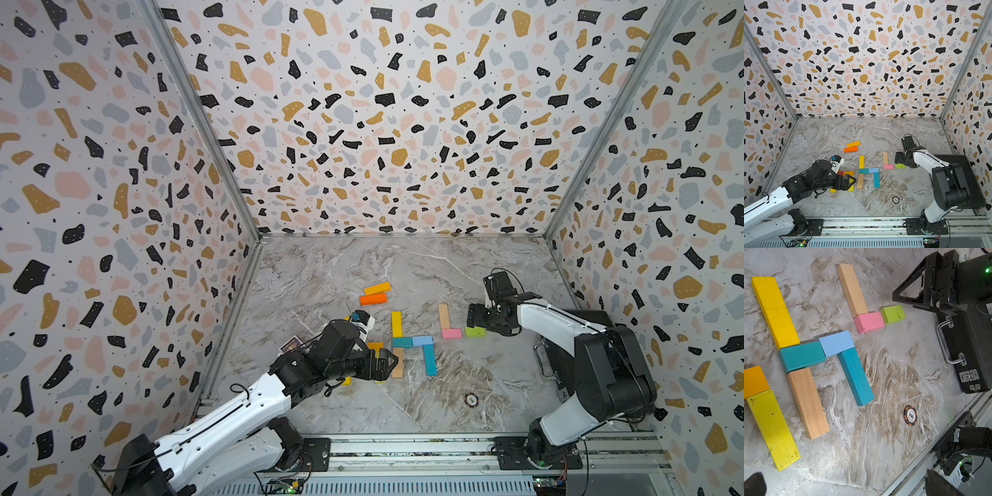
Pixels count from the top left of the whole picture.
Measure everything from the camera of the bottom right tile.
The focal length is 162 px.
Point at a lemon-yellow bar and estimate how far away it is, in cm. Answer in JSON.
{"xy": [773, 429], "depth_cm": 19.3}
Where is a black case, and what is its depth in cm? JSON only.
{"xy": [971, 350], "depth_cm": 42.7}
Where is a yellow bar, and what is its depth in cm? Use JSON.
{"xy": [775, 311], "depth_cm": 21.5}
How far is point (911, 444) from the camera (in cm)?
33.2
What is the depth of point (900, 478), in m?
0.30
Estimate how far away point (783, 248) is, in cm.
25.2
